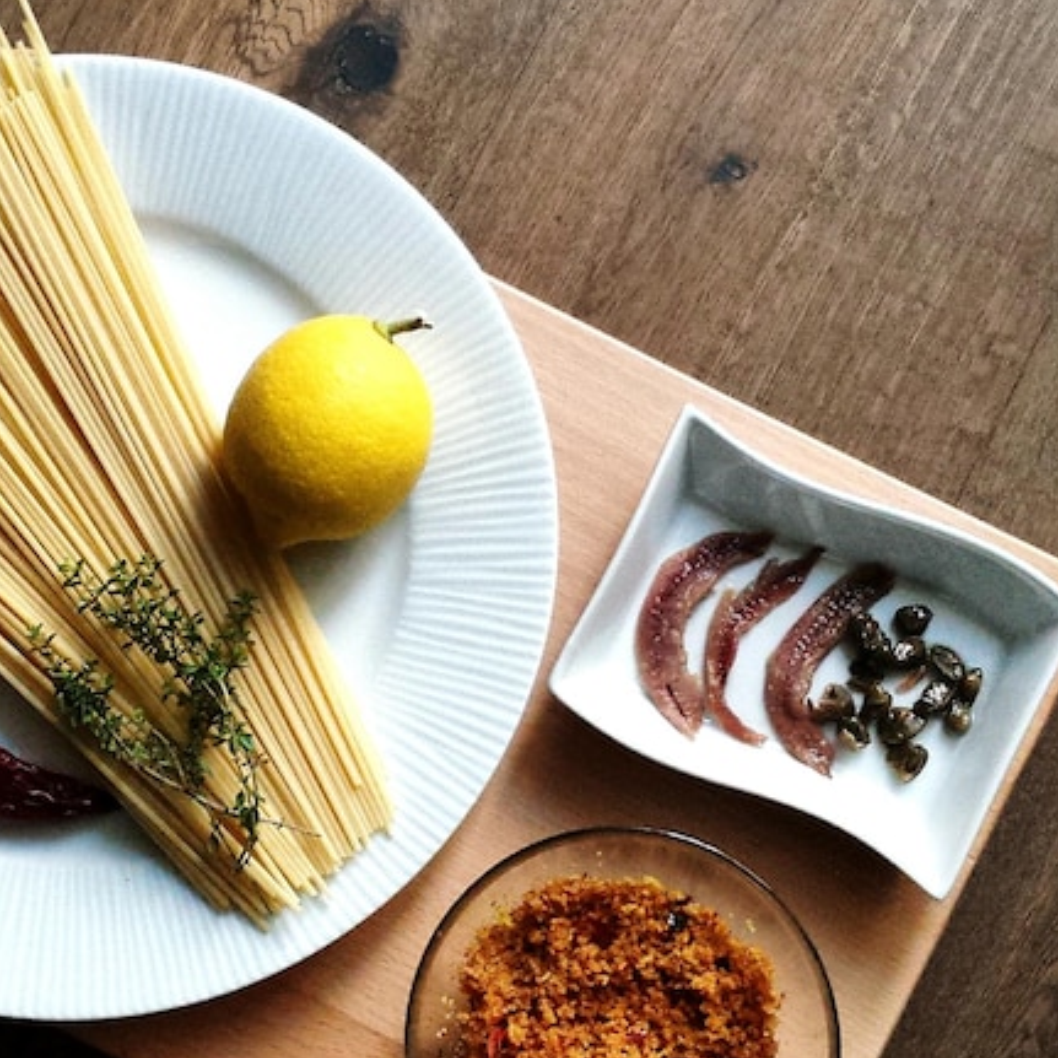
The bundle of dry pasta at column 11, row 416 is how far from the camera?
Approximately 60.6 centimetres
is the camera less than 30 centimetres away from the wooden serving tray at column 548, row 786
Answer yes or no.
No
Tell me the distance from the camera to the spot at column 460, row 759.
Approximately 61.7 centimetres
